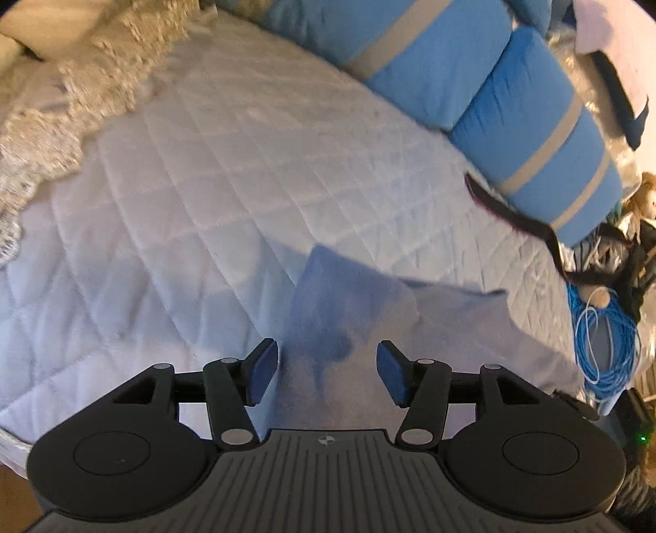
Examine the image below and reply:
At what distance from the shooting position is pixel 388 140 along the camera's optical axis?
1.274 feet

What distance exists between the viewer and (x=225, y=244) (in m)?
0.200

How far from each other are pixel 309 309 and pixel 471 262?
0.917 feet

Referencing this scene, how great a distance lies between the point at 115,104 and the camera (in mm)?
172

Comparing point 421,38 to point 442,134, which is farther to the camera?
point 442,134

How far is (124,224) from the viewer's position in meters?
0.162

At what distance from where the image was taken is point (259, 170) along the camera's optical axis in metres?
0.244

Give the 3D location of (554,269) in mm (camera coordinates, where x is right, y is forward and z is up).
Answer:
(601, 638, 19)

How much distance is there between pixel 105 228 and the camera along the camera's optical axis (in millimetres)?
154

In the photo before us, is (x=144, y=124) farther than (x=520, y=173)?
No

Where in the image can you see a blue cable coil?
[607, 349]

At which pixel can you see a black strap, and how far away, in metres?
(517, 217), 0.569 metres

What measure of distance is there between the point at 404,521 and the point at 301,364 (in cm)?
15.6

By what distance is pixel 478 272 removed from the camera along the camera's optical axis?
39.6 centimetres

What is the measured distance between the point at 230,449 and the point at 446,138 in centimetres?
59.1

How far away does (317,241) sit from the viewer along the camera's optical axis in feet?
0.816

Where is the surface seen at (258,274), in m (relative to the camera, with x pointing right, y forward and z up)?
(-0.046, 0.206, 0.001)

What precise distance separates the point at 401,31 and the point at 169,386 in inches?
19.42

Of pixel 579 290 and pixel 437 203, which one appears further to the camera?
pixel 579 290
